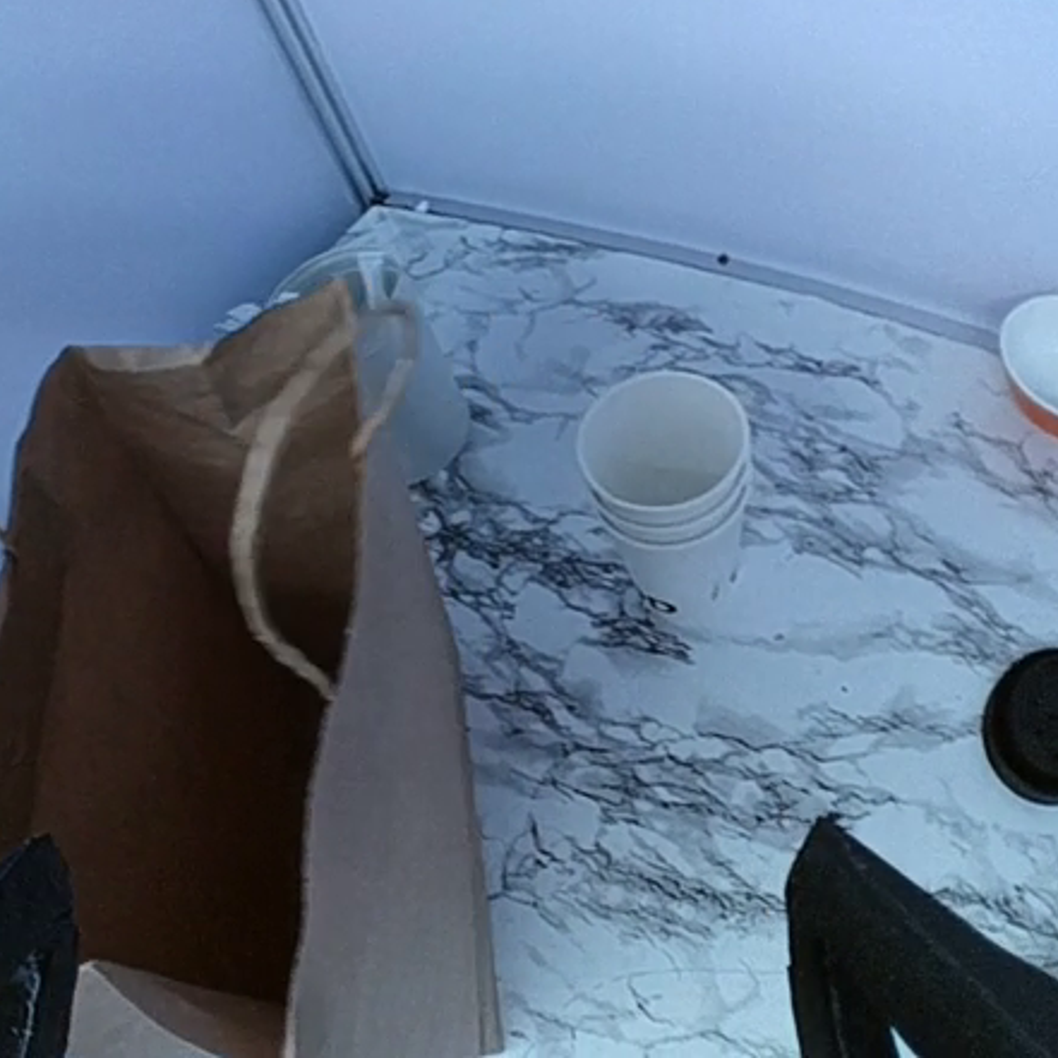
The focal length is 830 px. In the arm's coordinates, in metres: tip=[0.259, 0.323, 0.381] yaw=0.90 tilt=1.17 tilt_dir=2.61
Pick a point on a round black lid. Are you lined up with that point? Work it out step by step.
Round black lid: at (1054, 720)
Where the gripper would land if it went straight down: (665, 1000)
Gap right in the picture ~ 0.238 m
Gap up in the picture ~ 0.094 m
Picture right, in the arm's axes = (cos(yaw), sin(yaw)) = (cos(0.90), sin(0.90)) = (0.622, 0.783)
Picture up, in the arm's axes = (-sin(yaw), cos(yaw)) = (-0.783, 0.622)
Move = gap right * picture right + gap up * picture up = 0.238 * (0.622, 0.783) + 0.094 * (-0.783, 0.622) = (0.074, 0.245) m
Target = tip + move = (0.259, 0.323) + (0.074, 0.245) = (0.333, 0.568) m
Length of the move = sqrt(0.074**2 + 0.245**2) = 0.256 m
Lined up (within 0.02 m)? 0.256 >= 0.02, so no
